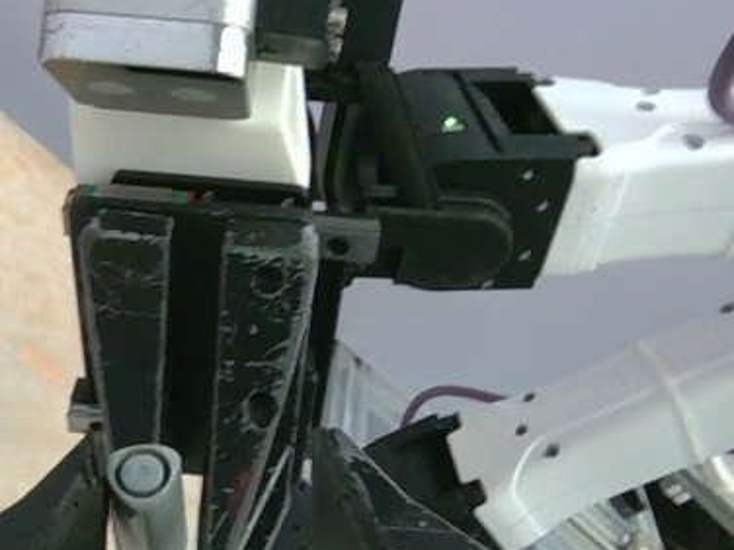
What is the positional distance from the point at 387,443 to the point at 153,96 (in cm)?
32.1

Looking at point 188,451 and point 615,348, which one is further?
point 615,348

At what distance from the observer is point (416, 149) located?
277 millimetres

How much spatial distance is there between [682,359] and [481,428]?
0.327ft

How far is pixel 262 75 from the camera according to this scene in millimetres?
197

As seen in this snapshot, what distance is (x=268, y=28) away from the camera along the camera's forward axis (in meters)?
0.172

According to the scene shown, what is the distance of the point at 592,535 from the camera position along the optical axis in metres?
0.954

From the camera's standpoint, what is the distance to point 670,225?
1.081ft

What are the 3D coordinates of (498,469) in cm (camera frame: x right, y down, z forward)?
(6.4, 9.7, 43.3)

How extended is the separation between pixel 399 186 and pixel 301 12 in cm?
11.0

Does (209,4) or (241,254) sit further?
(241,254)

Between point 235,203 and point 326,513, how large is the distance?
105 mm

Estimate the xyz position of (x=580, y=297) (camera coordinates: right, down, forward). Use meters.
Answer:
(0.177, 0.021, 0.764)

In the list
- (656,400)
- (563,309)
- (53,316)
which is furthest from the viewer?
(563,309)

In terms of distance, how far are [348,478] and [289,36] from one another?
0.096 meters

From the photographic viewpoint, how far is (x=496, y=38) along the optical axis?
2.151 ft

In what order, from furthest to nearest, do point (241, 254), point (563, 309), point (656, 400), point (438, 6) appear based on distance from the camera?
1. point (563, 309)
2. point (438, 6)
3. point (656, 400)
4. point (241, 254)

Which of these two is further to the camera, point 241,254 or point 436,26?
point 436,26

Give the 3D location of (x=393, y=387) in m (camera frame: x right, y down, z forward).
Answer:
(0.022, 0.108, 0.818)

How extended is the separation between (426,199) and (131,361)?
0.119m

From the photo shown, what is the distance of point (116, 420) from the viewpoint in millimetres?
201

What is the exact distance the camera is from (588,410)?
1.420 feet

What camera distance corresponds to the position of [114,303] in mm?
196
